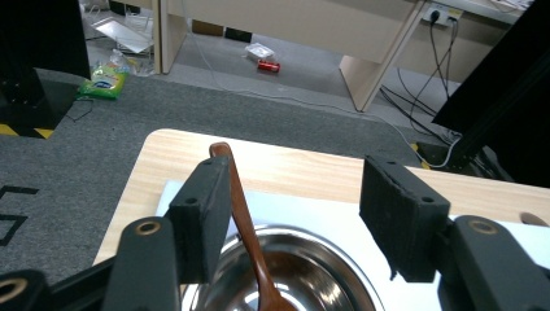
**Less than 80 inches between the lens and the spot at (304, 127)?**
yes

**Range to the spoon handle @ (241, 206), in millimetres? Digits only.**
202

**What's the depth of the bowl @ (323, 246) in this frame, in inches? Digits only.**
8.4

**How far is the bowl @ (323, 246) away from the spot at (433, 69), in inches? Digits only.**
65.8

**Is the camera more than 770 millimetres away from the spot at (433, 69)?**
yes

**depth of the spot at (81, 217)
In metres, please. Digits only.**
0.885

